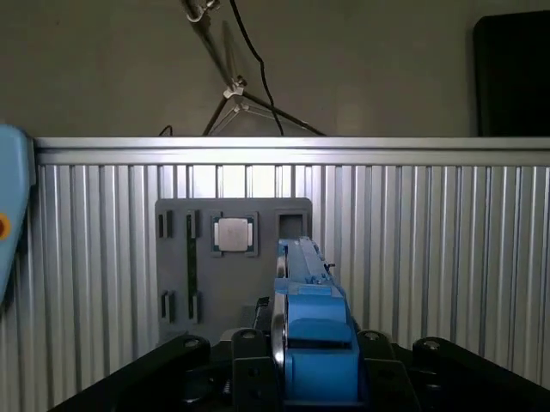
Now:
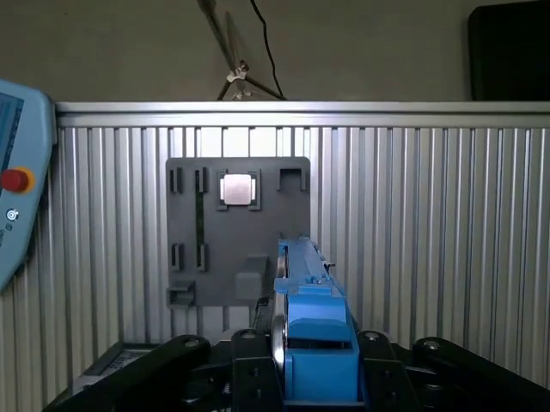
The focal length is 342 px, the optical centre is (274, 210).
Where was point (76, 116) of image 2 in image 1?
[57, 152]
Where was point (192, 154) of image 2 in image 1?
[183, 195]
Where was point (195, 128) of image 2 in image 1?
[187, 166]
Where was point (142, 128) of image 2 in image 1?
[129, 166]
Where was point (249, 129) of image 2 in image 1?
[246, 167]
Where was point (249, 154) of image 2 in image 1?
[246, 195]
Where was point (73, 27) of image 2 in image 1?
[65, 38]
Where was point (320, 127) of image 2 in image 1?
[322, 165]
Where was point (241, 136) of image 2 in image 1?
[237, 174]
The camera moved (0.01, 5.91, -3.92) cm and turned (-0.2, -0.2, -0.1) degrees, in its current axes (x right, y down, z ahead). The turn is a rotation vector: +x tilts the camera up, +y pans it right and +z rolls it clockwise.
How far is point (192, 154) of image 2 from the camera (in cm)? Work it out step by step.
Match in image 1: (183, 195)
Lens distortion: small
With the camera's turn undone = (183, 195) rotated by (0.2, 0.2, 0.1) degrees = (184, 194)
Parallax in y = 194 − 154 = 40 px
Pixels from centre = 194 − 210 = -16 px
Depth = (focal length × move down − pixels from centre × move ahead) ÷ parallax = (342 × 5.91 − (-16) × (-3.92)) ÷ 40 = (2021.22 − 62.72) ÷ 40 = 1958.5 ÷ 40 = 49.0 cm
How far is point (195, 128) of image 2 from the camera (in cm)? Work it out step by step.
Match in image 1: (187, 166)
Lens distortion: small
With the camera's turn undone = (187, 166) rotated by (0.2, 0.2, 0.1) degrees = (188, 165)
Parallax in y = 165 − 128 = 37 px
Pixels from centre = 165 − 210 = -45 px
Depth = (focal length × move down − pixels from centre × move ahead) ÷ parallax = (342 × 5.91 − (-45) × (-3.92)) ÷ 37 = (2021.22 − 176.4) ÷ 37 = 1844.82 ÷ 37 = 49.9 cm
